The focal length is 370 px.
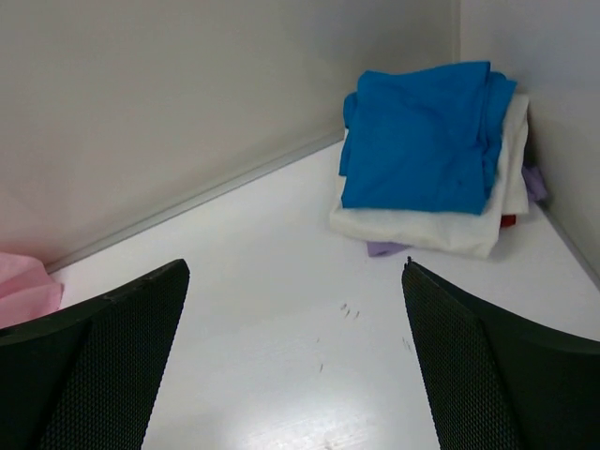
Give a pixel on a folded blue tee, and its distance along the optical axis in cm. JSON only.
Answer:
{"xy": [422, 131], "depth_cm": 46.6}

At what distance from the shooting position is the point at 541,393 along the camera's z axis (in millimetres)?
63

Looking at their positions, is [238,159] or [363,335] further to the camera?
[238,159]

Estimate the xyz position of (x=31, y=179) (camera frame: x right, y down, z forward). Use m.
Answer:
(-0.459, -0.071, 0.603)

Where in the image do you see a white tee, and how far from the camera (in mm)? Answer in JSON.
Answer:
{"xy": [450, 226], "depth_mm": 452}

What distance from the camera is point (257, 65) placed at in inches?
21.11

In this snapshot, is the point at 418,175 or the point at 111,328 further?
the point at 418,175

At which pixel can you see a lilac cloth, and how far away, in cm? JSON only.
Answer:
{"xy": [386, 247], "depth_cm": 52.6}

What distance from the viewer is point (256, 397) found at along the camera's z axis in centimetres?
51.0

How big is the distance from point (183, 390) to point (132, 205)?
0.367 m

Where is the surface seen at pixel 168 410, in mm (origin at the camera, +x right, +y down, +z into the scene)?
(-210, 282, 546)

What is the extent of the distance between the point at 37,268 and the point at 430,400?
2.763ft

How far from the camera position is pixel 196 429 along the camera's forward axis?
518 mm

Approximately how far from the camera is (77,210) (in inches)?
27.15

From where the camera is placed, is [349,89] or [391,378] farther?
[349,89]

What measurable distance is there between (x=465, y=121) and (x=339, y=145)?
247 mm

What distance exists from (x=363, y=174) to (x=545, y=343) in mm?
422

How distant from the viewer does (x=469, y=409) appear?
0.091 meters

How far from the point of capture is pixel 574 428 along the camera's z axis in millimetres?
59

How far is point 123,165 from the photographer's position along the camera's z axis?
62.9 centimetres
